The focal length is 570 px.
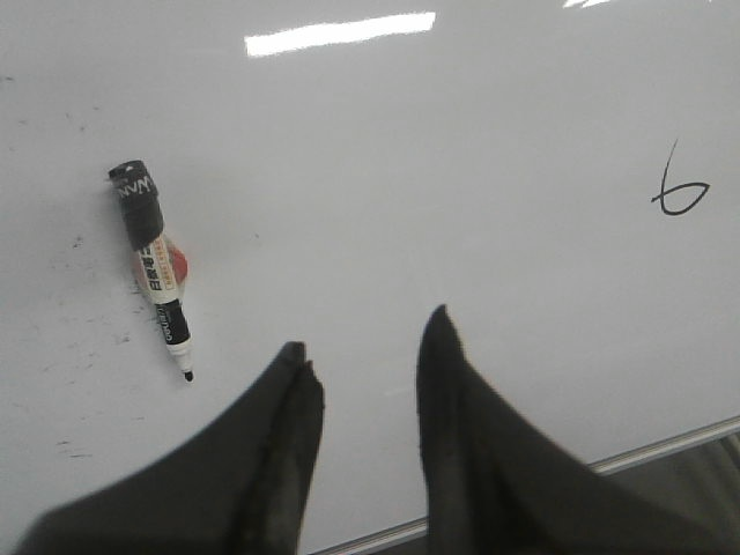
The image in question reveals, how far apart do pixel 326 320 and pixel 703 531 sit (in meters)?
0.334

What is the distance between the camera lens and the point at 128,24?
0.303m

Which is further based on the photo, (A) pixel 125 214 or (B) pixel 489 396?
(A) pixel 125 214

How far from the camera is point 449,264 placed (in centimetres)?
39.9

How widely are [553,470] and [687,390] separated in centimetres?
49.5

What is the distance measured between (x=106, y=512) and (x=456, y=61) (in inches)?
13.29

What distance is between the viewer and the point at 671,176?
1.391 feet

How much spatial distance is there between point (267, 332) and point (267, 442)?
0.306 m

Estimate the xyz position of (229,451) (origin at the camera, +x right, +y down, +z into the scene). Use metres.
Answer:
(-0.019, 0.027, 0.078)

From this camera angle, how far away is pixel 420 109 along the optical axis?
1.177 feet

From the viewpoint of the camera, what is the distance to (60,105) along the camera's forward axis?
30.8 cm

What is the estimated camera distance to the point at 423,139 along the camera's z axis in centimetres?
36.6

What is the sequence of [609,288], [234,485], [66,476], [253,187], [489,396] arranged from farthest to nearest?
1. [609,288]
2. [66,476]
3. [253,187]
4. [489,396]
5. [234,485]

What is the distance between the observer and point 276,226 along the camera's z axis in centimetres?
35.9

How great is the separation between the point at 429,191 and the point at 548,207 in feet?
0.306

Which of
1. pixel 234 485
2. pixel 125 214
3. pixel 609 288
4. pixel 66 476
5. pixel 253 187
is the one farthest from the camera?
pixel 609 288

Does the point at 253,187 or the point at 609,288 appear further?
the point at 609,288

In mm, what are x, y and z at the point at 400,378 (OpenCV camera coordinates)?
(22, 93, 417)

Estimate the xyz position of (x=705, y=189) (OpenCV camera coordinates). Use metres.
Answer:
(0.254, -0.048, 0.435)

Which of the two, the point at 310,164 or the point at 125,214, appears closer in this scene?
the point at 125,214

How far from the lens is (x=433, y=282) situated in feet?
1.313

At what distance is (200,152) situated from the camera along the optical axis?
33.3cm

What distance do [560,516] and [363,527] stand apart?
0.433 metres
